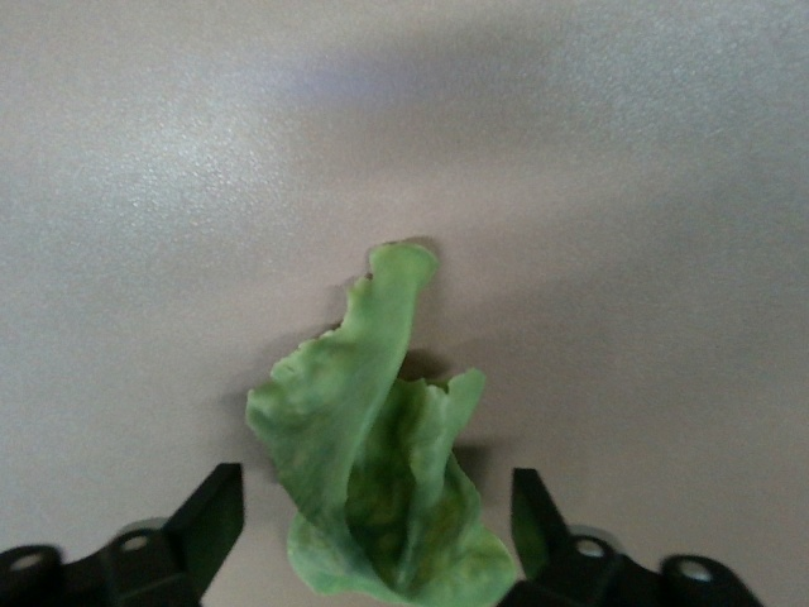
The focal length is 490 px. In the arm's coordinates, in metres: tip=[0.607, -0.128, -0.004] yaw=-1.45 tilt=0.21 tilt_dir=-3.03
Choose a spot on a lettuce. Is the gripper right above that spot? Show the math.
Lettuce: pixel (378, 443)
Spot straight below the gripper: (377, 494)
Offset right in the image ~ 0.003 m
Offset up in the image ~ 0.034 m
Image right, in the arm's axes = (cos(yaw), sin(yaw)) = (cos(-1.45), sin(-1.45)) = (0.121, -0.993)
Image up, in the arm's axes = (-sin(yaw), cos(yaw)) = (0.993, 0.121)
Move = offset right * image right + offset up * image up = 0.003 * (0.121, -0.993) + 0.034 * (0.993, 0.121) = (0.034, 0.001) m
Target = tip + move = (0.607, -0.128) + (0.034, 0.001) = (0.641, -0.127) m
Length of the move = sqrt(0.034**2 + 0.001**2) = 0.034 m
Lined up (within 0.02 m)? 0.034 >= 0.02, so no
